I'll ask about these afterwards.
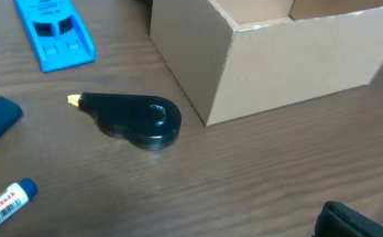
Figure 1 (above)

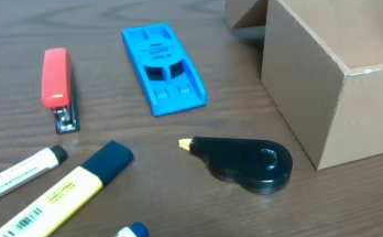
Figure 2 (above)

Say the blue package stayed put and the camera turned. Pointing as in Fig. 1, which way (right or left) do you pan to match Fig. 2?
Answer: left
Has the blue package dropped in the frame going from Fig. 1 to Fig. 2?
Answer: yes
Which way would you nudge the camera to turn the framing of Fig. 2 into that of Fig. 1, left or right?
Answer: right
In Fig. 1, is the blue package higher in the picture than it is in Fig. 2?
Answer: yes
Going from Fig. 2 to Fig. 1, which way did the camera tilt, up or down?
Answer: down
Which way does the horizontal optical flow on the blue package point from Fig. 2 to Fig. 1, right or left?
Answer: left
